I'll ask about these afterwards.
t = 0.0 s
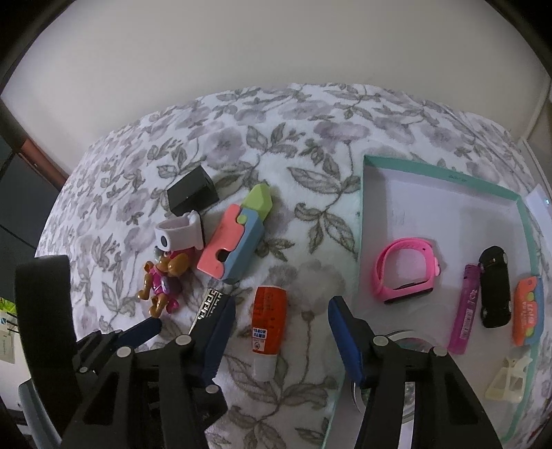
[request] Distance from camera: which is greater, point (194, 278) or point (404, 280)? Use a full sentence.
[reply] Of point (194, 278) and point (404, 280), the one with the larger depth is point (194, 278).
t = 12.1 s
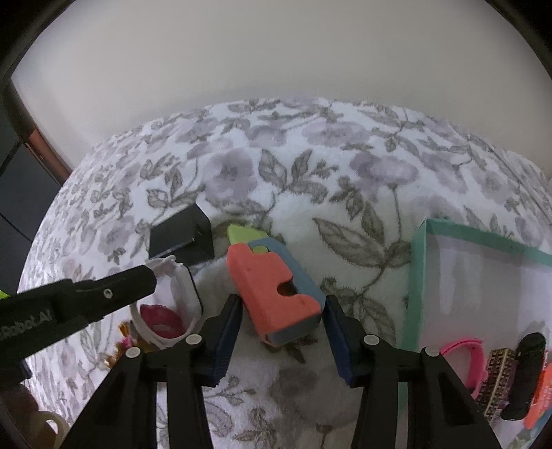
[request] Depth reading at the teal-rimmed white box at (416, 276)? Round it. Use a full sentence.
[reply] The camera sees the teal-rimmed white box at (416, 276) at a depth of 12 centimeters.
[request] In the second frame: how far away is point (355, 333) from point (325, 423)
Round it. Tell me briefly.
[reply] Between point (325, 423) and point (355, 333), the distance is 8 centimeters.
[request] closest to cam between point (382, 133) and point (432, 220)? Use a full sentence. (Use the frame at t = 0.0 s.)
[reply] From the camera's viewpoint, the closer of point (382, 133) and point (432, 220) is point (432, 220).
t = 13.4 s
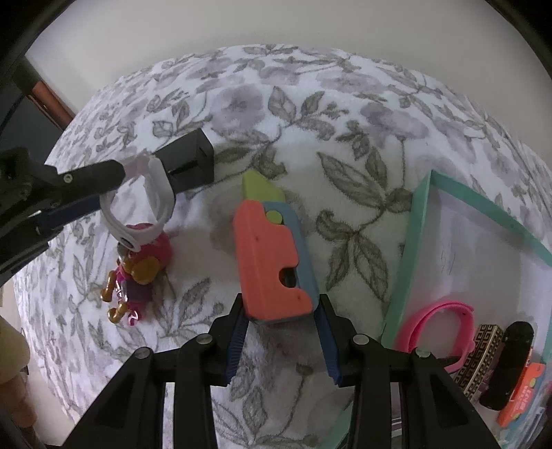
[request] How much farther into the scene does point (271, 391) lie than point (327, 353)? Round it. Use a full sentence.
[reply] Seen from the camera, point (271, 391) lies further off than point (327, 353) by about 3 centimeters.
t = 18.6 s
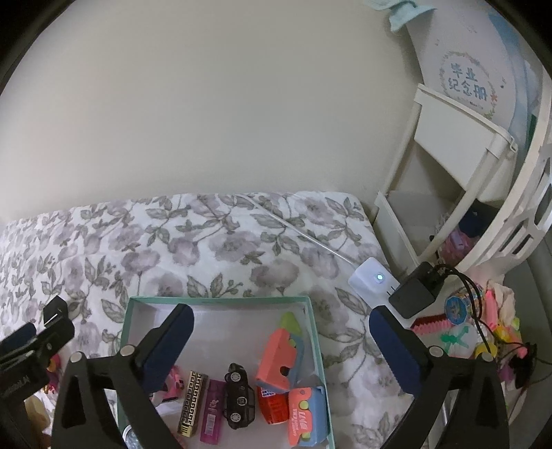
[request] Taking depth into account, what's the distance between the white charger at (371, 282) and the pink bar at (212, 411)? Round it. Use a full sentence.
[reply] A straight line from the white charger at (371, 282) to the pink bar at (212, 411) would be 26 centimeters long.
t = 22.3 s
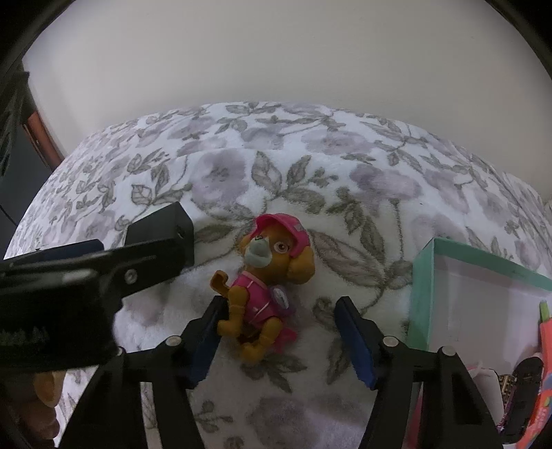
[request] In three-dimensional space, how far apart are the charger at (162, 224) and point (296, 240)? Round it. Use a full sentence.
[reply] The distance from the charger at (162, 224) to point (296, 240) is 9 centimeters.
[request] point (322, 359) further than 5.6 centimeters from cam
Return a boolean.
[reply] true
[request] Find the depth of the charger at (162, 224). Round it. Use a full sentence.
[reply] The estimated depth of the charger at (162, 224) from the camera is 13 centimeters.
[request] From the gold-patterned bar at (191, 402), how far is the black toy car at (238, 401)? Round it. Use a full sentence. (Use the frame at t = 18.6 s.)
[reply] The direct distance between the gold-patterned bar at (191, 402) and the black toy car at (238, 401) works out to 5 centimeters.
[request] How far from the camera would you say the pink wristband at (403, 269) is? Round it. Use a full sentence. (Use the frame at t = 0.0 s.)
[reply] From the lens, the pink wristband at (403, 269) is about 16 centimeters away.
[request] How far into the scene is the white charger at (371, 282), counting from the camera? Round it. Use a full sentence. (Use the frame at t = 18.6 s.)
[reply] The white charger at (371, 282) appears at a camera distance of 27 centimeters.
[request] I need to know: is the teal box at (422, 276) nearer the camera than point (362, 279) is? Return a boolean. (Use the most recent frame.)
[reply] true
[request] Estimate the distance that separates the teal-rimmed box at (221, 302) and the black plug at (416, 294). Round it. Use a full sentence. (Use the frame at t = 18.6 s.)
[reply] A straight line from the teal-rimmed box at (221, 302) to the black plug at (416, 294) would be 23 centimeters long.
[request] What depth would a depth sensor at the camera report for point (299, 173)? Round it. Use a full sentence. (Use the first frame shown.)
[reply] From where the picture was taken, point (299, 173) is about 22 centimeters away.
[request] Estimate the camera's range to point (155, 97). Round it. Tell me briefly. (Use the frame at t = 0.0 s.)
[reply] The range from the camera to point (155, 97) is 38 centimeters.
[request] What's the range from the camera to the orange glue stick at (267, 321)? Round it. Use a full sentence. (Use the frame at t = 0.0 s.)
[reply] The camera sees the orange glue stick at (267, 321) at a depth of 15 centimeters.
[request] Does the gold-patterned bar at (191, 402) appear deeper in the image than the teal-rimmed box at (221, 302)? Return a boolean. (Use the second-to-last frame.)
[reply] false
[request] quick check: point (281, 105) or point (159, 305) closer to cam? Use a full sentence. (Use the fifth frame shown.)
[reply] Of point (281, 105) and point (159, 305), the one in front from the camera's view is point (159, 305).
